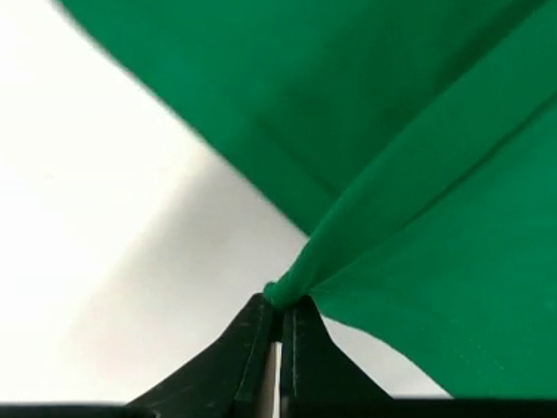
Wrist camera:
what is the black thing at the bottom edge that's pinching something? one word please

gripper

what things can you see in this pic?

i can see a piece of green fabric, a black gripper holding it, and a white surface.

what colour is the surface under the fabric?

the surface is white.

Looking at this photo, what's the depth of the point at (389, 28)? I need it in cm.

approx. 16.2cm

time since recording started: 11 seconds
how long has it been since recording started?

it's been 11 seconds since recording started.

